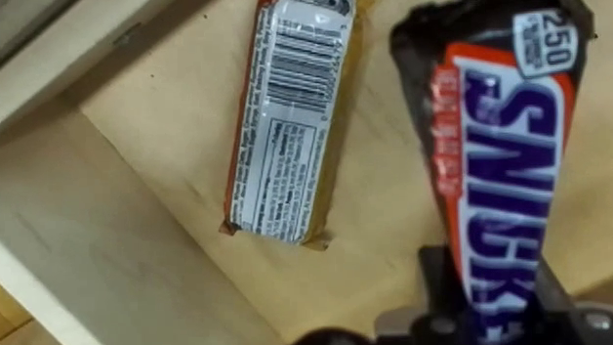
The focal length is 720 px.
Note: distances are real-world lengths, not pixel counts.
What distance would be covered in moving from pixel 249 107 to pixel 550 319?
17.8cm

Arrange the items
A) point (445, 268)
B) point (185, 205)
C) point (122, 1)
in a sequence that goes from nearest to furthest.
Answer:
point (445, 268) → point (122, 1) → point (185, 205)

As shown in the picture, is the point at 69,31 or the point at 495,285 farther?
the point at 69,31

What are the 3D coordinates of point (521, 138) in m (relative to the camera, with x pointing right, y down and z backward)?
(0.037, -0.006, -0.123)

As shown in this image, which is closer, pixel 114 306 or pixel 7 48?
pixel 7 48

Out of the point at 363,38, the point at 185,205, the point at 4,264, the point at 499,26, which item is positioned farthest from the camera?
the point at 185,205

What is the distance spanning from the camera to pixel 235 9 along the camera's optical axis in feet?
0.967

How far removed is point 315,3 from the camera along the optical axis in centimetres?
26.8

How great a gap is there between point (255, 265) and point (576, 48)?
0.806 ft

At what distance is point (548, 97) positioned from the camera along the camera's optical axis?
120mm

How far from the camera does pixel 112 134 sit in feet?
1.081

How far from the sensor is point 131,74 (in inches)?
12.43

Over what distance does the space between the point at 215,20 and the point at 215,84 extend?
0.027 meters

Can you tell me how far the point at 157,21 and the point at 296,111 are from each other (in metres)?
0.072

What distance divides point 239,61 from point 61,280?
0.369 feet

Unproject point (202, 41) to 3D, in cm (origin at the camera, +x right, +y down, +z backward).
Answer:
(-4.2, -5.4, -30.3)

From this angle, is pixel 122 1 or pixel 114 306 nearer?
pixel 122 1

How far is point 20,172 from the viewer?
0.907 ft

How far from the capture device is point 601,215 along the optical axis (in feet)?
0.977

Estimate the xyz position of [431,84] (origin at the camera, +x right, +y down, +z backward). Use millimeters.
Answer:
(22, -15, -123)

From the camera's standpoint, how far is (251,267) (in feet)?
1.130

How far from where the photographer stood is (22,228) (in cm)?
26.2
